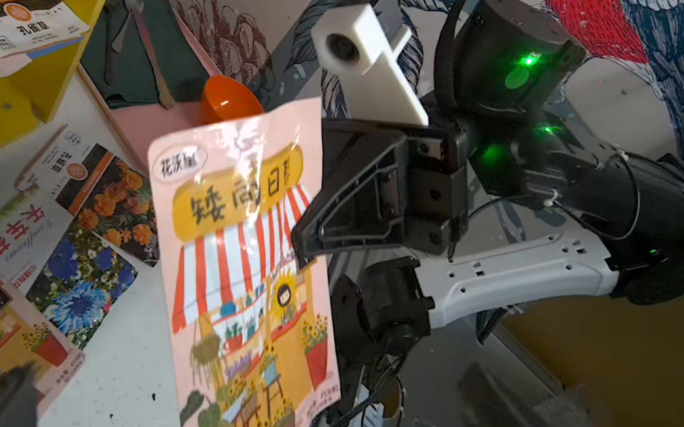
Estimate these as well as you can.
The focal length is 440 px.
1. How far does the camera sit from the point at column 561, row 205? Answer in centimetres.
37.1 centimetres
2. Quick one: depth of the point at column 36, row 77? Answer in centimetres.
43.7 centimetres
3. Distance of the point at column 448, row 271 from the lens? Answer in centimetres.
55.7 centimetres
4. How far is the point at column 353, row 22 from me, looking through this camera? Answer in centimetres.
22.8 centimetres
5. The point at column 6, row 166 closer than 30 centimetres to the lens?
no
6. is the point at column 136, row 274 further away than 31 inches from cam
no
